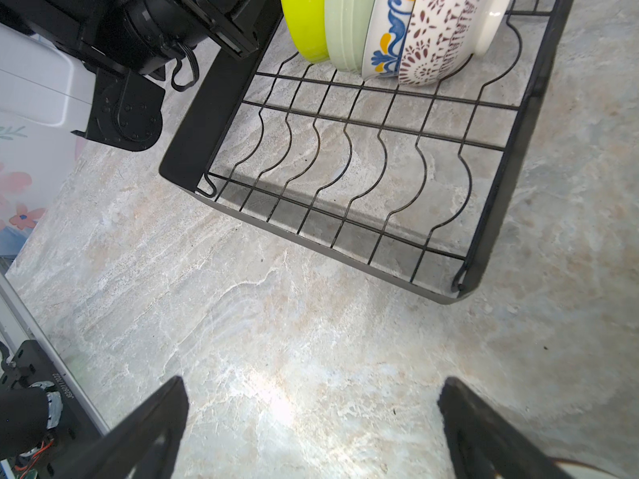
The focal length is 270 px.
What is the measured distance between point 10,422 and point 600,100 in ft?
2.035

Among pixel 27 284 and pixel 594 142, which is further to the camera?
pixel 27 284

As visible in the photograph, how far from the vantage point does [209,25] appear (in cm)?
22.6

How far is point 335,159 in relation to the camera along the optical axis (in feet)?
0.928

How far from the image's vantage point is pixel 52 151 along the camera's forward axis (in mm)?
465

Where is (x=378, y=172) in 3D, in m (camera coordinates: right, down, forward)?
(0.058, -0.061, 0.264)

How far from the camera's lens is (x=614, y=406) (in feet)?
0.590

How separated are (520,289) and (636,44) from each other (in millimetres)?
220

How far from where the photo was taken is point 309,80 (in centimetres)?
31.7

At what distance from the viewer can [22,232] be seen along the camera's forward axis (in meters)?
0.474

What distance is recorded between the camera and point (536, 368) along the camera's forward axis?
0.196m

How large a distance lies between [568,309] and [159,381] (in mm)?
379

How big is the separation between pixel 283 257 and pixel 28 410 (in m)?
0.317

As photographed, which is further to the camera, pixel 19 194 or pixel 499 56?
pixel 19 194

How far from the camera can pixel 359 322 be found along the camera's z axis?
241 mm

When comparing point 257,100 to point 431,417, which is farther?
point 257,100

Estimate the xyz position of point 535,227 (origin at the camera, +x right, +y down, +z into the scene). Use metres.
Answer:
(0.173, -0.009, 0.217)
